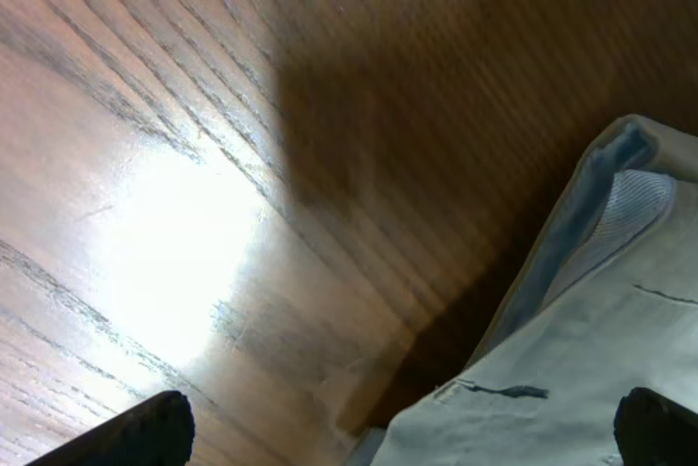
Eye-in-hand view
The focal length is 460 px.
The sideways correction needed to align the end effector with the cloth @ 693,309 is 4.4 inches to the right.
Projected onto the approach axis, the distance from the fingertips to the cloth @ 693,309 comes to 3.0 inches.
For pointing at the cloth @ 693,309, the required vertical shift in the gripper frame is down.
